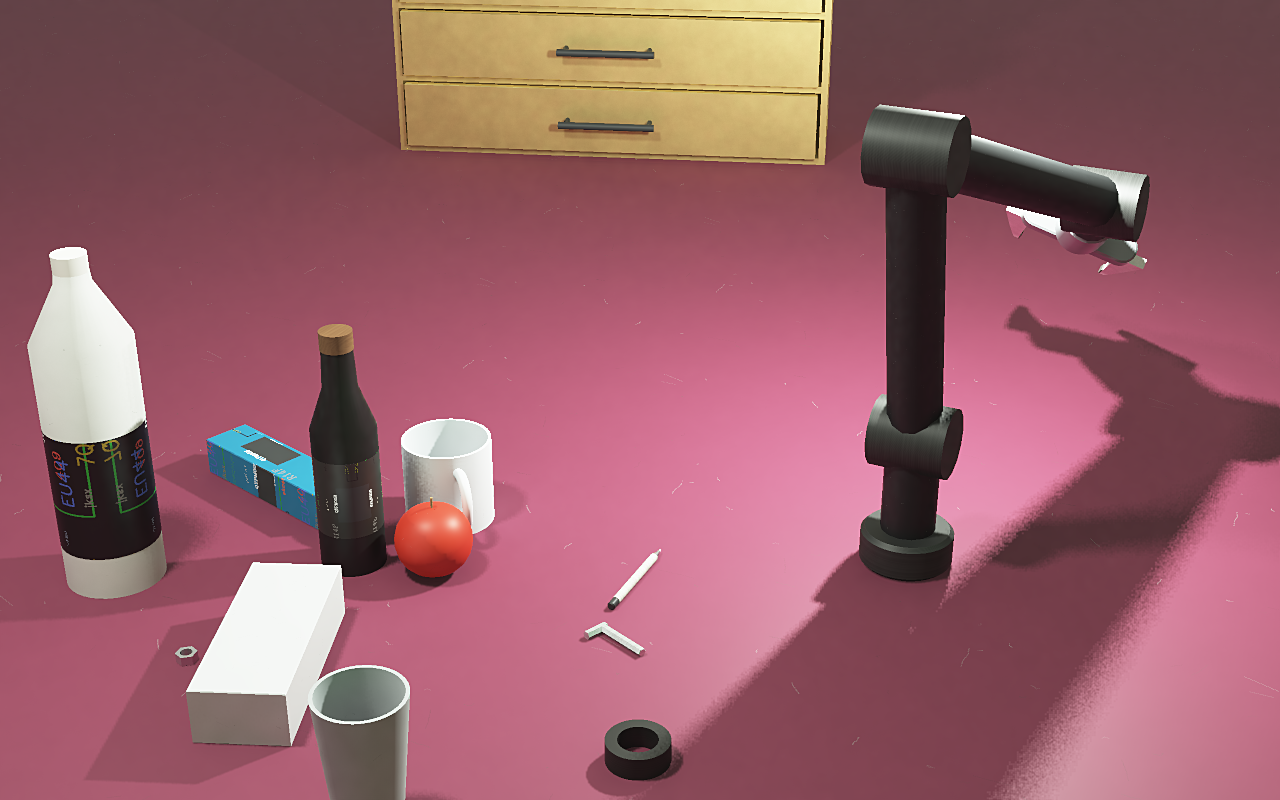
Is the point at <1077, 291> farther from the camera than the hex key near <614, 637>? -> Yep
does the point at <360, 567> exceed 10 feet in distance from the camera -> Nope
The box near <265, 470> is how far from the camera? -> ~5.5 feet
